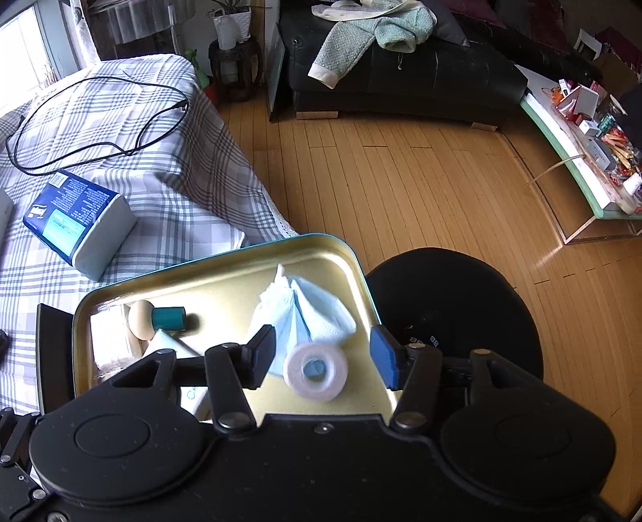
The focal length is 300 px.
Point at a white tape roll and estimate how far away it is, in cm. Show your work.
Location: (324, 390)
Edges: (283, 370), (347, 373)
Apparent span = sqrt((347 - 283)^2 + (373 - 370)^2) = 64 px
True span: about 4.9 cm
Depth = focal length * true span / apparent span = 300 * 4.9 / 64 = 23.0 cm
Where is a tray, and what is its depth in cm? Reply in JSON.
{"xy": [219, 288], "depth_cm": 27.7}
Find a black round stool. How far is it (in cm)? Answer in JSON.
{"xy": [237, 91], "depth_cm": 103.0}
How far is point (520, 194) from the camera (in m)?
0.981
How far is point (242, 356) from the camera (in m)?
0.101
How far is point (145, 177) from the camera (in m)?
0.334
